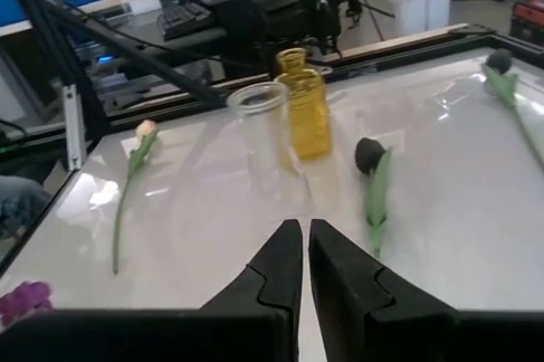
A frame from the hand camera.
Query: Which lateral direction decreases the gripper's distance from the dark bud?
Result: right
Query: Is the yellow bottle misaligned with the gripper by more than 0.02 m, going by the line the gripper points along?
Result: Yes
